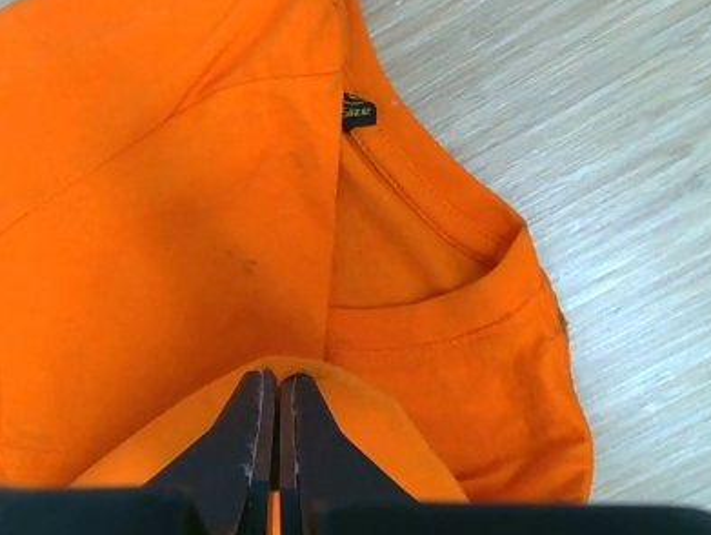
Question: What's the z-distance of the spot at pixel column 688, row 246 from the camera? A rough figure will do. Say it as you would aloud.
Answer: Twenty-six centimetres.

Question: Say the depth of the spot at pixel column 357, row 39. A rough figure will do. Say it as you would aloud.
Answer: Twenty-six centimetres.

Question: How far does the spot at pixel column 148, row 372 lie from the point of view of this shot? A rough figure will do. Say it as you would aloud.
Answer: Twenty-six centimetres.

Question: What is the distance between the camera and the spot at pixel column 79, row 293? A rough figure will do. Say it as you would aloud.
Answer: Twenty-six centimetres.

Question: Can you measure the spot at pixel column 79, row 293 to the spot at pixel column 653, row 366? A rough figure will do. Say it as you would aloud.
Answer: Twenty-one centimetres.

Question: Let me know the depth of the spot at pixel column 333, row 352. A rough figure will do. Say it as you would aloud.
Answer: Twenty-six centimetres.

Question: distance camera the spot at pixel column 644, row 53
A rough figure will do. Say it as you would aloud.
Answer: Twenty-six centimetres.

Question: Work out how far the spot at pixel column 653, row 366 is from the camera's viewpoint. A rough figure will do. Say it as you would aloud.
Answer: Twenty-six centimetres.

